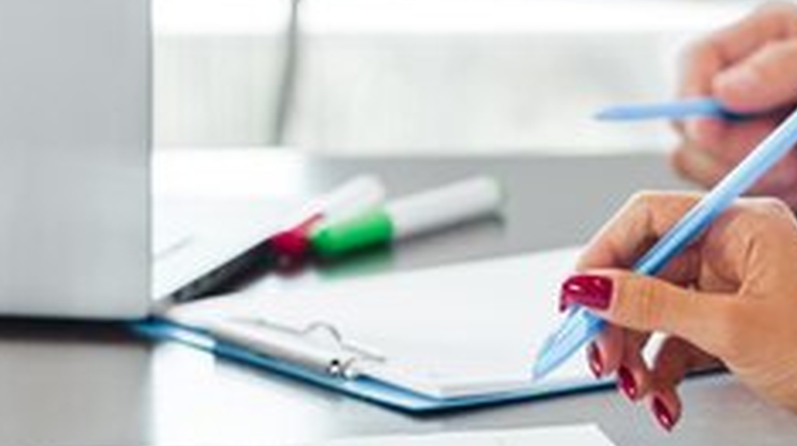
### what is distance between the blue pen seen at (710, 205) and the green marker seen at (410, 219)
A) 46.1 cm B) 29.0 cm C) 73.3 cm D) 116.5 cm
B

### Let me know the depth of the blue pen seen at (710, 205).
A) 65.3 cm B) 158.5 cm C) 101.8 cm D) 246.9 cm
B

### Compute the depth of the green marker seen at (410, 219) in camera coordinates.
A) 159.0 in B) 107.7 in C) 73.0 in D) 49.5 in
C

